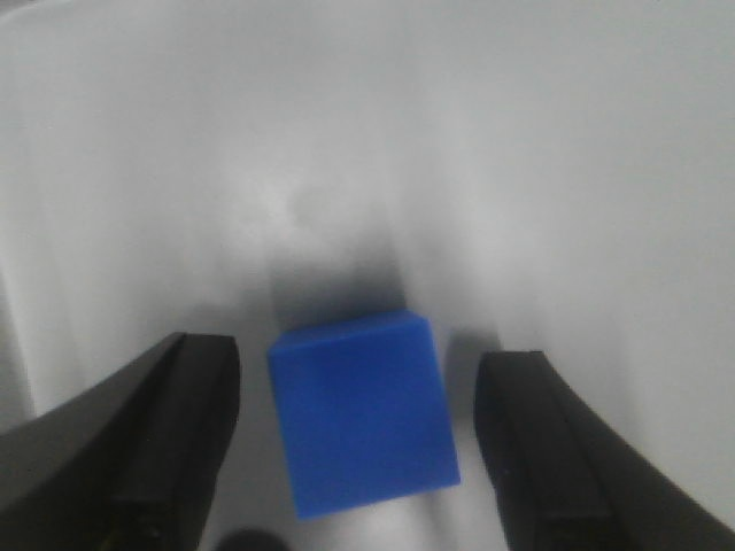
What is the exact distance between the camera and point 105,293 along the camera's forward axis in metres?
0.157

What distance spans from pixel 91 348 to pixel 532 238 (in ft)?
0.413

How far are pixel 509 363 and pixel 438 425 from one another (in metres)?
0.021

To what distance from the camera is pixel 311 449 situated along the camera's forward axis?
11.8cm

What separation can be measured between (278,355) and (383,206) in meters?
0.059

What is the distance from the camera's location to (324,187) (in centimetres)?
16.1

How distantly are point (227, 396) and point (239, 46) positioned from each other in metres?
0.098

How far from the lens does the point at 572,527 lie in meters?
0.074

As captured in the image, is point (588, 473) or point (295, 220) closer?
point (588, 473)

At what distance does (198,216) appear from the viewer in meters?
0.159

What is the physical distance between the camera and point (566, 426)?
0.091 m

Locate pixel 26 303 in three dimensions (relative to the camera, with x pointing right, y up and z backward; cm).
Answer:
(-8.7, -1.5, -15.5)

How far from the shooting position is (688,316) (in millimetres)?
164

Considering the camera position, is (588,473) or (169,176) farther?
(169,176)

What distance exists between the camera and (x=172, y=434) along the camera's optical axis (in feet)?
0.294

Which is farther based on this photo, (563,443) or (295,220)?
(295,220)

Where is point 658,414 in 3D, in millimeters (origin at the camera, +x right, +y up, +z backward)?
(88, -47, -162)

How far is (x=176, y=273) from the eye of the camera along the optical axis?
15.8 cm

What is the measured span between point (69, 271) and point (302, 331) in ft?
0.218

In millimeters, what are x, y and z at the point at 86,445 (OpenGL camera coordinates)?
(-33, -25, -73)
